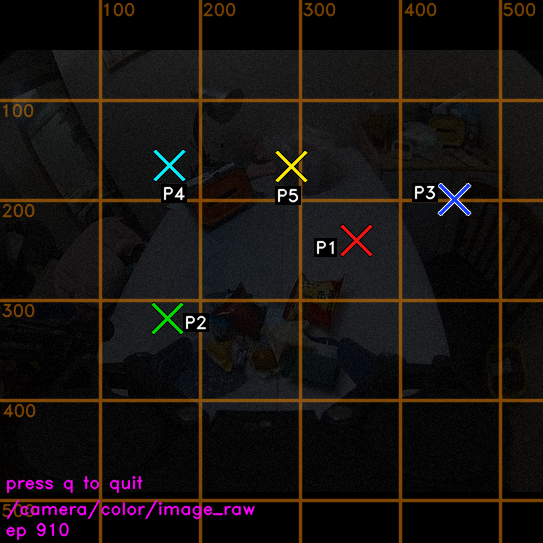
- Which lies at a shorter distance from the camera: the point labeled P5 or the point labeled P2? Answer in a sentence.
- For the point labeled P5 versus the point labeled P2, closer to the camera is the point labeled P2.
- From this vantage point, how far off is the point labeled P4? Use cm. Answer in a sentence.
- The distance from the camera to the point labeled P4 is 108.9 cm.
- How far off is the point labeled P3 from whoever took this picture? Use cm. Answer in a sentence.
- From the viewpoint of this photo, the point labeled P3 is 73.0 cm away.
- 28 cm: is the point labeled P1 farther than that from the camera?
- Yes
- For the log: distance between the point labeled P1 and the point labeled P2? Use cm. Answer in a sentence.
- The distance separating the point labeled P1 and the point labeled P2 is roughly 48.2 cm.
